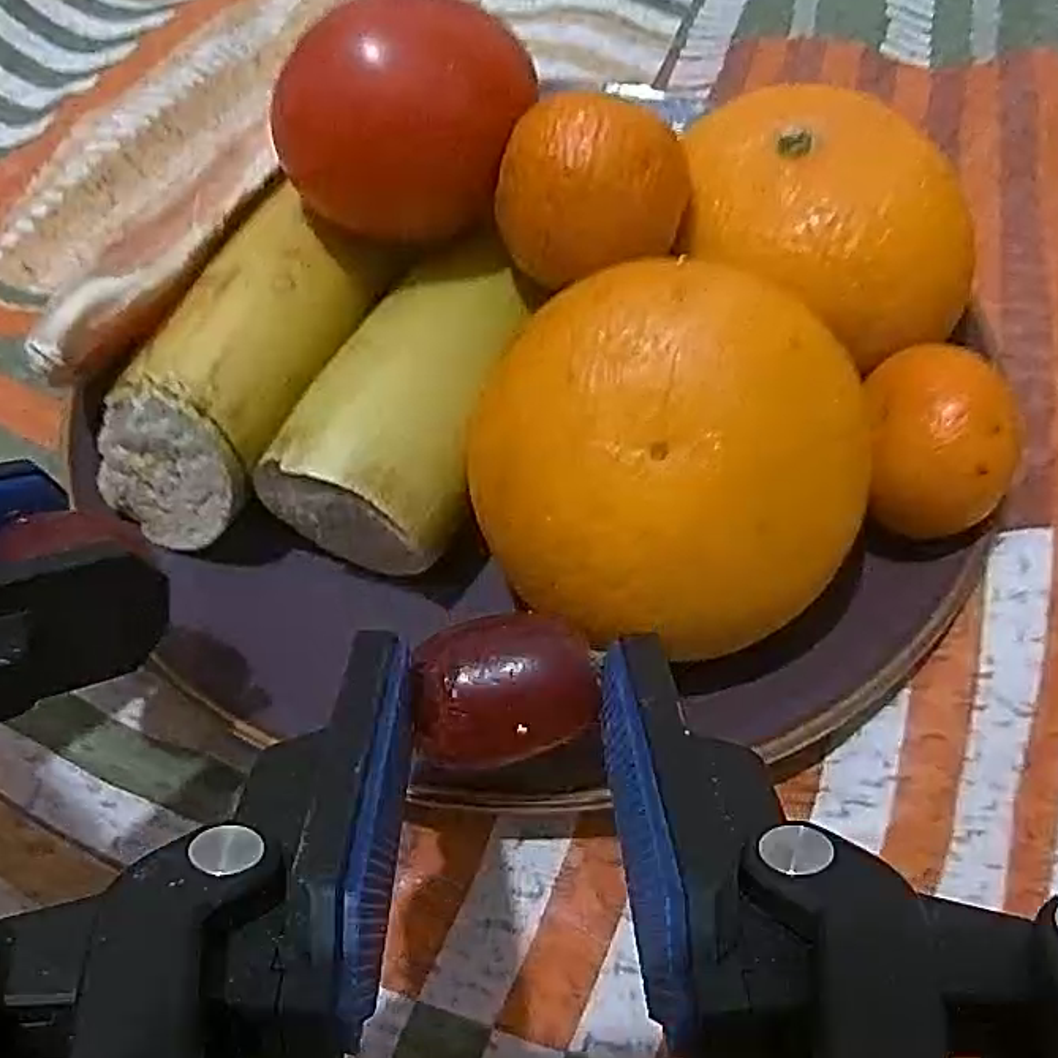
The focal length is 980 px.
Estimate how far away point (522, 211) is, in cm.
16.3
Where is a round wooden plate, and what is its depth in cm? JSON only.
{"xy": [266, 612], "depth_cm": 17.1}
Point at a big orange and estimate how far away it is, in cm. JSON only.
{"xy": [669, 442], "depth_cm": 13.5}
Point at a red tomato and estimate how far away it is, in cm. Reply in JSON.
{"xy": [397, 106], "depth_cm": 15.9}
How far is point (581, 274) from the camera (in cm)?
16.3
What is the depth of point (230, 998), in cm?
6.5
